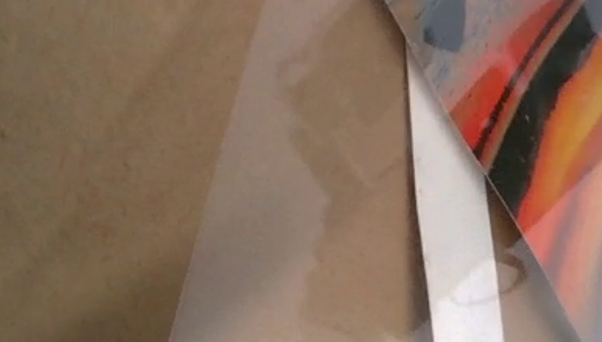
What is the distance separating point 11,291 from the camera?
9.3 centimetres

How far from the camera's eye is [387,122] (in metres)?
0.14

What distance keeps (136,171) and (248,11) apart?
0.04m

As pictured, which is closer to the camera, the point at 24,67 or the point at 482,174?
the point at 24,67

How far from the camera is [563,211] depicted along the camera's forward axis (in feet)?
0.62

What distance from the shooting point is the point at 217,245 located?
11.3 cm

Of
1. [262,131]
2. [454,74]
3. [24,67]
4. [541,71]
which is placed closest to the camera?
[24,67]

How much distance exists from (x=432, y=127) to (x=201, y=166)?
0.196ft

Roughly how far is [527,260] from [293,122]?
0.09 meters

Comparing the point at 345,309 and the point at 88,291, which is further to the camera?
the point at 345,309

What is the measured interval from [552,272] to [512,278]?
0.02 meters

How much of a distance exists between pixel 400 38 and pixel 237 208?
2.18 inches

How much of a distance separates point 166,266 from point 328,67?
0.05 metres

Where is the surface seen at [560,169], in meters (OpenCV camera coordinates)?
(0.076, -0.001, 0.188)

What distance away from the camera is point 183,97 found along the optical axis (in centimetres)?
11.1

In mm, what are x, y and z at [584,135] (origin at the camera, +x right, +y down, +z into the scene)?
(88, -11, 200)

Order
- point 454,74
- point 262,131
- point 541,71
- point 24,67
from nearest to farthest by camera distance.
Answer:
point 24,67, point 262,131, point 454,74, point 541,71

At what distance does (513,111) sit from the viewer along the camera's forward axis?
0.568 feet

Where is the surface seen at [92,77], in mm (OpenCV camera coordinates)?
(-29, -13, 102)

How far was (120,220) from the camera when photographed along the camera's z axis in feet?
0.34

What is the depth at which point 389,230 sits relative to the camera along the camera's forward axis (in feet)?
0.46

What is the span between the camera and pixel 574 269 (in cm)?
19.1

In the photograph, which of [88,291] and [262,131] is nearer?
[88,291]
